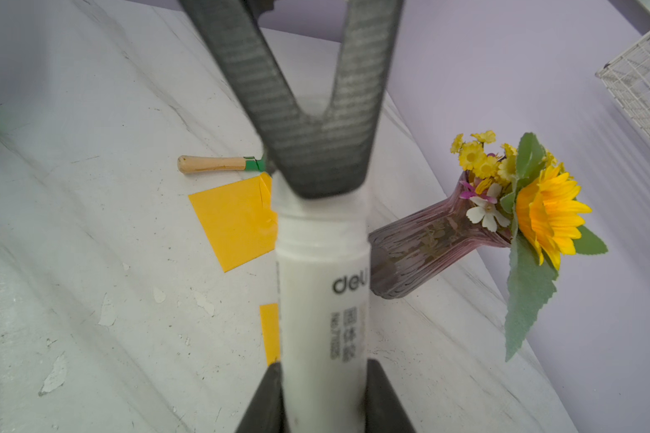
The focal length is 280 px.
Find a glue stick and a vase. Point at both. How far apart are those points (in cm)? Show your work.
Glue stick: at (323, 311), depth ≈ 6.9 cm
Vase: at (424, 251), depth ≈ 34.6 cm
Difference in the image plane ≈ 12.8 cm
Depth difference = 34.6 - 6.9 = 27.7 cm
Distance = sqrt(difference in the image plane^2 + depth difference^2) = sqrt(12.8^2 + 27.7^2) = 30.5 cm
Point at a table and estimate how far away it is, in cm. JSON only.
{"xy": [101, 233], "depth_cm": 31.1}
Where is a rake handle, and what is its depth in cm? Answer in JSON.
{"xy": [213, 165], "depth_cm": 38.9}
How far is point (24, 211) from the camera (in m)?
0.29
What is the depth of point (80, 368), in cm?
25.7
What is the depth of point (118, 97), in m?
0.39
